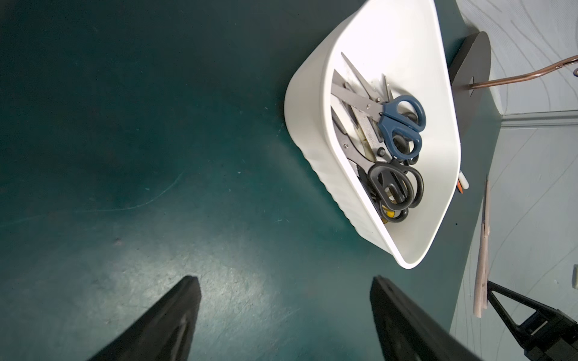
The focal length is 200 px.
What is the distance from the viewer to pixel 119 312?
0.130 meters

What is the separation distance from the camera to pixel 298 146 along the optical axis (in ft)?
0.580

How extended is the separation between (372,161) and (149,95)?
20.0cm

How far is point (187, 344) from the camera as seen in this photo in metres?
0.085

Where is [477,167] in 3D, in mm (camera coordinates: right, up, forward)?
(491, 22, 519)

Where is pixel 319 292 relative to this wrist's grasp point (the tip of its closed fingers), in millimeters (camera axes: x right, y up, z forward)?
(38, -77, 140)

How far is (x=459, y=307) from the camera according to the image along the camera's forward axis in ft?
1.886

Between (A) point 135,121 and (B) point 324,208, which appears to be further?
(B) point 324,208

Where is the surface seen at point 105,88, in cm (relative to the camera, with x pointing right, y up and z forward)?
(-10.1, 4.6, 11.2)

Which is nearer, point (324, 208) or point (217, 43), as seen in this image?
point (217, 43)

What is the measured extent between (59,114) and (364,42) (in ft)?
0.744

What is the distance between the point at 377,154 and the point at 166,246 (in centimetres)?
20.5

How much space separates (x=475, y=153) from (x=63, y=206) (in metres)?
0.707

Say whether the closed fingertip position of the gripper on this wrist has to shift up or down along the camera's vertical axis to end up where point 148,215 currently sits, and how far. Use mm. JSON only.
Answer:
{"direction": "up", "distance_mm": 27}

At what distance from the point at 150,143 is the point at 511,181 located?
85.4cm

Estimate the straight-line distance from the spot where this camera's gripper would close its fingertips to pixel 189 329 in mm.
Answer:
44

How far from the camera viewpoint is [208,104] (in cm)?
14.3

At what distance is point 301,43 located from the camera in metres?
0.178

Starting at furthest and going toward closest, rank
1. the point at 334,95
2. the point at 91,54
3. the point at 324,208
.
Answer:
the point at 324,208 > the point at 334,95 > the point at 91,54

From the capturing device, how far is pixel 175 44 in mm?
128

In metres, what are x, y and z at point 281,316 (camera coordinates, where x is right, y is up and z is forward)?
(-0.005, -0.135, 0.208)

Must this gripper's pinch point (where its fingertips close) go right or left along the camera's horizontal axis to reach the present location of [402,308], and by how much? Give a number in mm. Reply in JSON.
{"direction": "right", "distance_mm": 41}

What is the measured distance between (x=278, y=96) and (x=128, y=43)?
10.1cm

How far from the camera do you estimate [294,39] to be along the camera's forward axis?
17.4cm

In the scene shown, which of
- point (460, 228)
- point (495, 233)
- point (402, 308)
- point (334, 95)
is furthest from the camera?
point (495, 233)

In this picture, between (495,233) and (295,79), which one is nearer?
(295,79)

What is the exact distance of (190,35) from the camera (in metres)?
0.131
